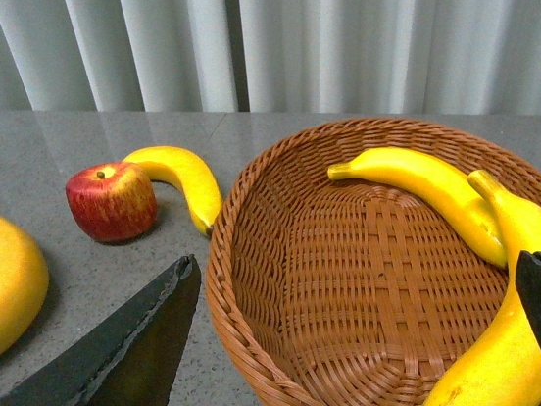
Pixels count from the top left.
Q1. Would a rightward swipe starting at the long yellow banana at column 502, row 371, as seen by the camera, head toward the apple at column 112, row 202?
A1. no

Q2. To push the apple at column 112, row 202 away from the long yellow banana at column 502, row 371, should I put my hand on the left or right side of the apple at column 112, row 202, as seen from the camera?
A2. right

